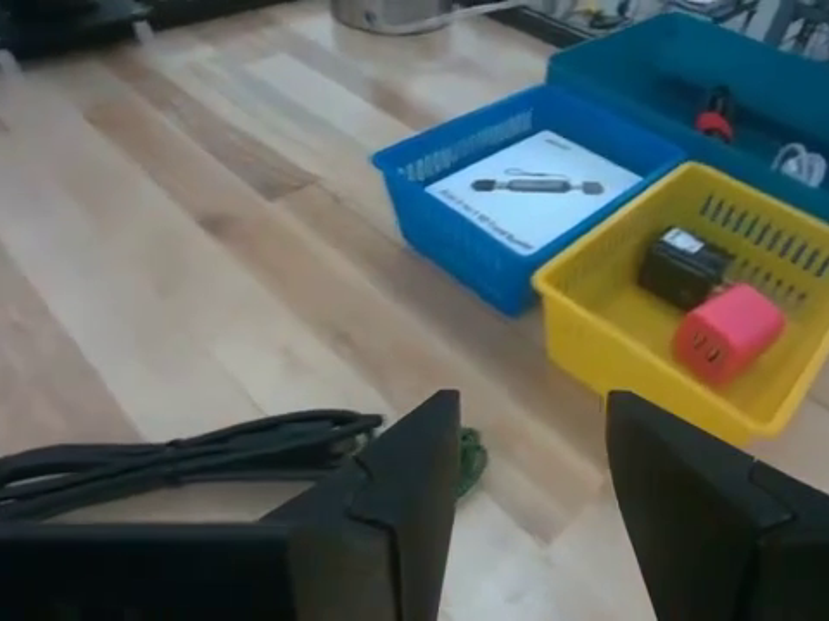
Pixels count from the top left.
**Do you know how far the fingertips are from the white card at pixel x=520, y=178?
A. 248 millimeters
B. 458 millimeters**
A

